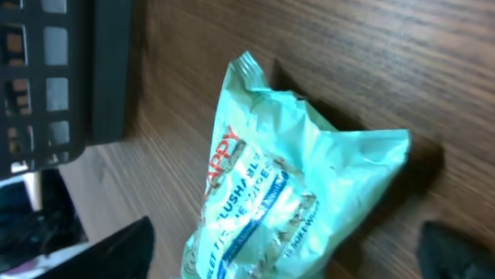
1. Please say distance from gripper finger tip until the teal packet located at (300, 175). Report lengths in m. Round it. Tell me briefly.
Right now, the teal packet located at (300, 175) is 0.02 m from the gripper tips.
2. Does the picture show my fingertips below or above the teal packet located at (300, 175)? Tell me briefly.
The fingertips appear below the teal packet located at (300, 175) in the picture.
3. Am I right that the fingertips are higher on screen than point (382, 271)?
Yes.
